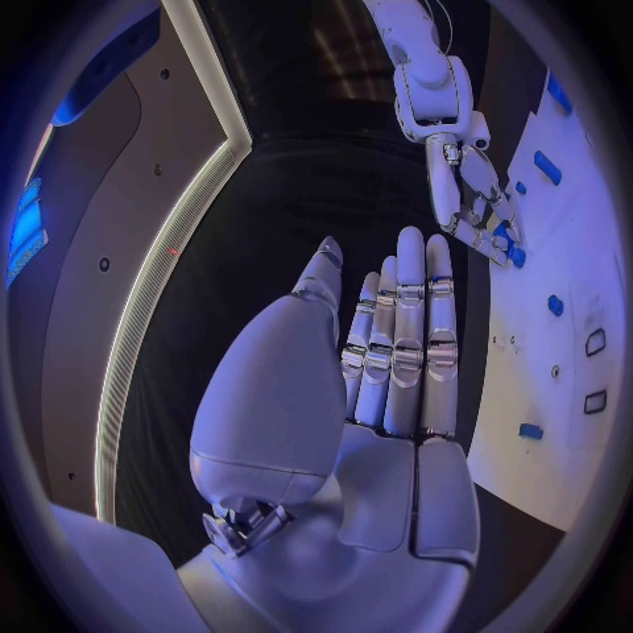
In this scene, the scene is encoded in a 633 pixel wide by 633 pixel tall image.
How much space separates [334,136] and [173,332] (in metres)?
1.522

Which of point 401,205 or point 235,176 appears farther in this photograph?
point 235,176

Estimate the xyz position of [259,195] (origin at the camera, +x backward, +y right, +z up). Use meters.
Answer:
(-1.026, -0.391, 0.634)

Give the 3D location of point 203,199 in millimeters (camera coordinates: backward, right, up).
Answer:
(-1076, -871, 713)

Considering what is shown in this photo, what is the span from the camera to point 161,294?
0.996 metres

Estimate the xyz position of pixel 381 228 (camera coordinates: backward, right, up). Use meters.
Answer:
(-0.781, 0.294, 0.338)

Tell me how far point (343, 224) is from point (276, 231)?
1.170ft

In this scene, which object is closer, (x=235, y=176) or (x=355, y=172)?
(x=355, y=172)

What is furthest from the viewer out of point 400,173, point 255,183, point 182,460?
point 255,183

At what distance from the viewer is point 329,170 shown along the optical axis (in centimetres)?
95.7

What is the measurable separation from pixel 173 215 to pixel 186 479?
1.306 metres

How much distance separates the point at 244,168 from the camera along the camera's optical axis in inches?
46.56

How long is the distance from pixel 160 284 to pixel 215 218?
0.547 metres

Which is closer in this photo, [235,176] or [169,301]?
[169,301]

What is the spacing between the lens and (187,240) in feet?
3.497

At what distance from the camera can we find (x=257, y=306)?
0.802 metres

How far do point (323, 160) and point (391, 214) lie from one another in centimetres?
56.1

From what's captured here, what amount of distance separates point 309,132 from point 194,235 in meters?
1.063

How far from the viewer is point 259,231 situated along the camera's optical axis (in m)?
0.935

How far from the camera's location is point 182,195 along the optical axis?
3.039ft

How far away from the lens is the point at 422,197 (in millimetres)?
783

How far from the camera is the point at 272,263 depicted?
33.63 inches

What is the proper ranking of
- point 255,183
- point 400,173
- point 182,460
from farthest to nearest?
point 255,183 > point 400,173 > point 182,460
